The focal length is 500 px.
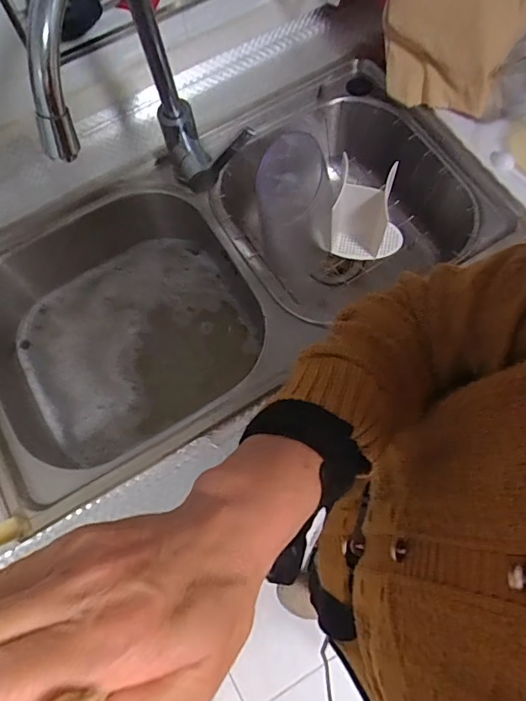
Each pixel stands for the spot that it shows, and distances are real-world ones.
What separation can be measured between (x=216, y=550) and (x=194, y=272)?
2.071 ft

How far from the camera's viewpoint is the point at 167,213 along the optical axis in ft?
2.48

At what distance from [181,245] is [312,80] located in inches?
12.35

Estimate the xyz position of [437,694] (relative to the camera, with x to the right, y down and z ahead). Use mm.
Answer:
(89, 175, 253)

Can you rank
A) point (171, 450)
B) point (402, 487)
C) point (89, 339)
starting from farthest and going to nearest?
point (89, 339) → point (171, 450) → point (402, 487)

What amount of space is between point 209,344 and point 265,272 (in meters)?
0.15

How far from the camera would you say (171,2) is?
70.3 cm

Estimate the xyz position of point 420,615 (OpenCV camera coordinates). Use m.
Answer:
(0.090, 0.152, 0.285)

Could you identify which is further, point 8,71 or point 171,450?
point 8,71

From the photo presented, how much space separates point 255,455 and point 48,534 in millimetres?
417

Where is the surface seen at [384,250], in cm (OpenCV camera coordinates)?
(17.9, -14.8, 73.4)

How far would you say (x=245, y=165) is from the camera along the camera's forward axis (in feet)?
2.47

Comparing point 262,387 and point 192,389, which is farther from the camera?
point 192,389

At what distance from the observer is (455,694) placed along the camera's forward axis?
0.24 metres

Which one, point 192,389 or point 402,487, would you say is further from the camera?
point 192,389

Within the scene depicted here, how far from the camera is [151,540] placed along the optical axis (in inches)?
7.66

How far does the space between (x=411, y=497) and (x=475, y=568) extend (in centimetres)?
7.0

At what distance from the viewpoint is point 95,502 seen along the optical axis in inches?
22.14

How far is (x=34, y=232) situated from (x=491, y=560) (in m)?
0.70

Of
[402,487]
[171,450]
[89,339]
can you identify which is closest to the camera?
[402,487]

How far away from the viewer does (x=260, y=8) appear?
0.71m

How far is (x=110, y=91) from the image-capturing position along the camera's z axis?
726mm

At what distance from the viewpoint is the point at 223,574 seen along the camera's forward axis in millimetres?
197
